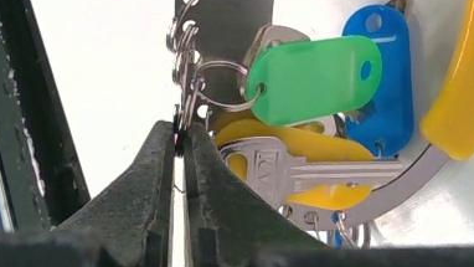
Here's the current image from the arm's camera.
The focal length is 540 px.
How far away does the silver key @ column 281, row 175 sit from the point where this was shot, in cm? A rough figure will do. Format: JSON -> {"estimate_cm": 14}
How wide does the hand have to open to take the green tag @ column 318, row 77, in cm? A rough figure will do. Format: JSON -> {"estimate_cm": 2}
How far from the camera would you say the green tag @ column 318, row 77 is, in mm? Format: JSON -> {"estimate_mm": 138}
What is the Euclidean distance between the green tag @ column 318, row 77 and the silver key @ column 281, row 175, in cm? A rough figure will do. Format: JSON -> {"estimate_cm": 3}
